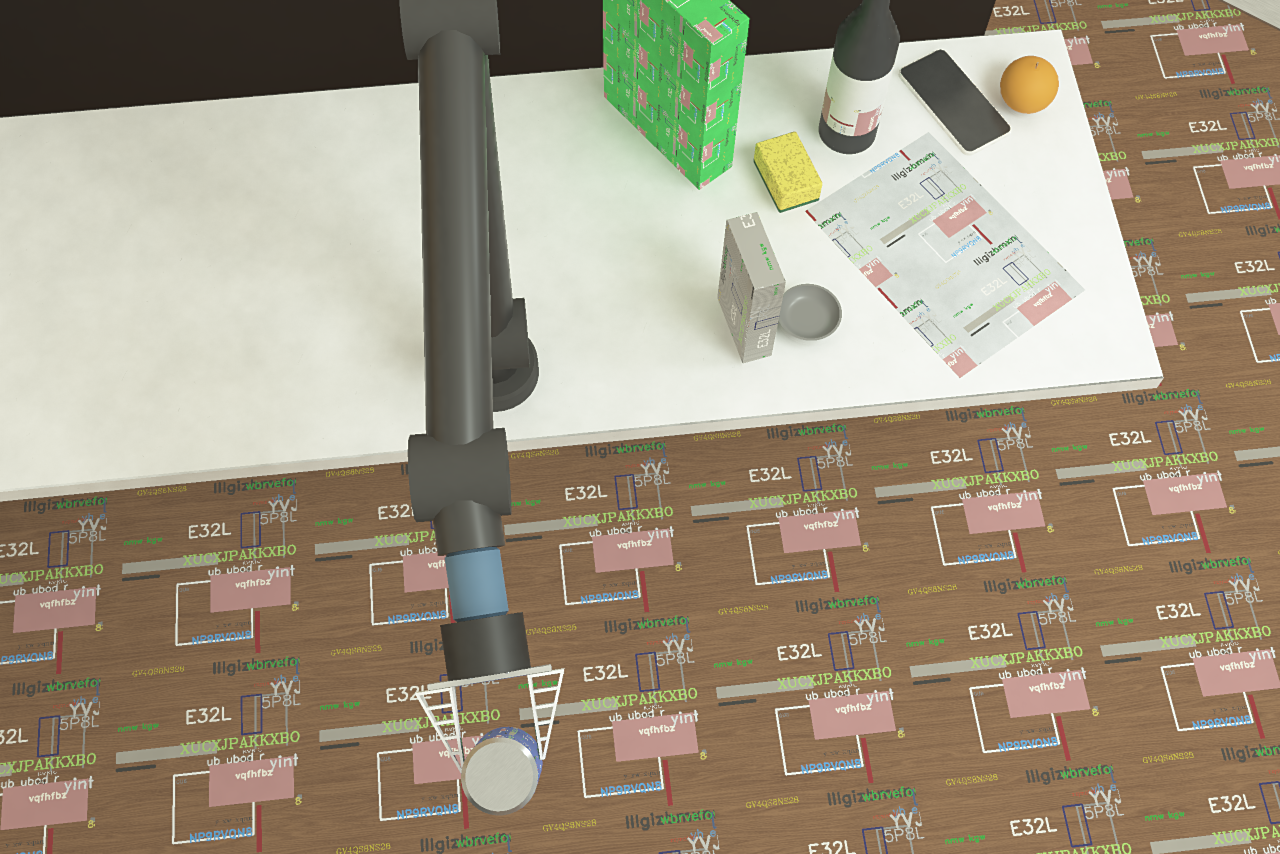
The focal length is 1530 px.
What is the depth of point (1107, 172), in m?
2.732
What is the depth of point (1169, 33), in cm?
287.0
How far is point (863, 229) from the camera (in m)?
1.934
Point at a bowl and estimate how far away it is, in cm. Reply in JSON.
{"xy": [810, 312], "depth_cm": 187.7}
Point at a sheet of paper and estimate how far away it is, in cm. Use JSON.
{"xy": [945, 253], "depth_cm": 192.0}
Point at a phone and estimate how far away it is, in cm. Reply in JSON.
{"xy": [954, 102], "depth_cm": 201.2}
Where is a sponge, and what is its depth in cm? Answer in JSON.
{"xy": [787, 172], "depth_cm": 192.3}
